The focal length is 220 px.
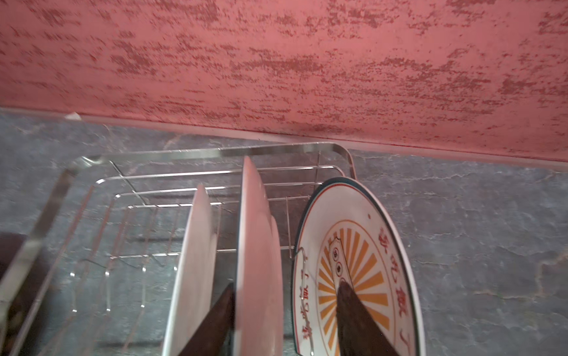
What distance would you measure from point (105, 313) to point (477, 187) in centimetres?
53.1

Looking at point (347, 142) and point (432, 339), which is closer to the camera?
point (432, 339)

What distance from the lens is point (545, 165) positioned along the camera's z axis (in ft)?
1.144

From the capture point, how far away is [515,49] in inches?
9.44

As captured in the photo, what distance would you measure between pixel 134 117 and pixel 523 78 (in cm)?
61.1

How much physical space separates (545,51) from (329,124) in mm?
255

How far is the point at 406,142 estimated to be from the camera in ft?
1.241

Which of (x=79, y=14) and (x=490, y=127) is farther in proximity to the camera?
(x=490, y=127)

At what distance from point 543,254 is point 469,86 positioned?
224mm

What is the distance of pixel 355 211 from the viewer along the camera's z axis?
170mm

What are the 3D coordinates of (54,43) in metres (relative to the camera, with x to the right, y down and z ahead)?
(-0.339, -0.187, 0.320)

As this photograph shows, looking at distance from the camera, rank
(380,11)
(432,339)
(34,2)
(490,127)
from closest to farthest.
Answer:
(380,11) → (432,339) → (34,2) → (490,127)

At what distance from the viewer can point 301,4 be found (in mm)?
232

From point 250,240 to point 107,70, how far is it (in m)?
0.412

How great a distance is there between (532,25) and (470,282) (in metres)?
0.273

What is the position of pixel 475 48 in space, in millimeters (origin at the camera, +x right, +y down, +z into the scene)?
(217, -137, 245)

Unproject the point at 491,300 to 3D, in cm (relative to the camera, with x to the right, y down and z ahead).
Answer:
(24.7, 13.6, 26.6)

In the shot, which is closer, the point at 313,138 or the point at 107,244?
the point at 107,244

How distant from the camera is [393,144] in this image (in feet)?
1.248

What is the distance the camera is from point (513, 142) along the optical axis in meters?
0.358

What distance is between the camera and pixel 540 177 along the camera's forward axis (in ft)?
1.111

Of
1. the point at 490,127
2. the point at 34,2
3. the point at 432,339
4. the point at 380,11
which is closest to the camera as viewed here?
the point at 380,11

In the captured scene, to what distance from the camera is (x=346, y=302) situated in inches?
3.24
